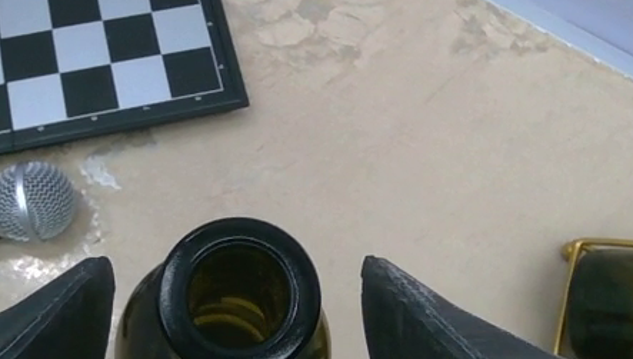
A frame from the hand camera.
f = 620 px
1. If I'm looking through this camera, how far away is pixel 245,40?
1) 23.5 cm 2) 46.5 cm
2
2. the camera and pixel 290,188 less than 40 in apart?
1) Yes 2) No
1
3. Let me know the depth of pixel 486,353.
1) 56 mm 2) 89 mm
2
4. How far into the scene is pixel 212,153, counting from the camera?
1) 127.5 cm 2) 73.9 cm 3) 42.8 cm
3
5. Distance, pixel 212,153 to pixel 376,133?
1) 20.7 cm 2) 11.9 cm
2
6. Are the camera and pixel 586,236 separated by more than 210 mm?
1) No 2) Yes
2
